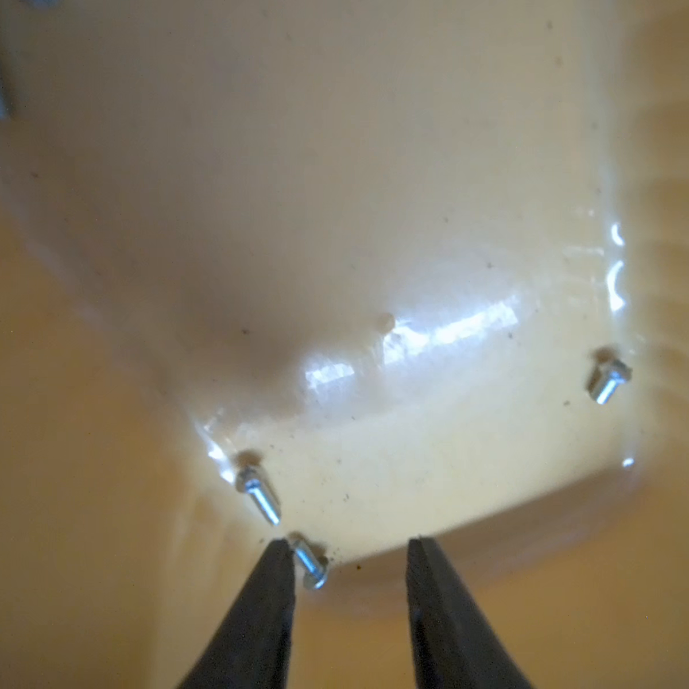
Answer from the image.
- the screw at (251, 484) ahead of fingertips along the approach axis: 31 millimetres
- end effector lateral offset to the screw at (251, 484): 31 millimetres to the left
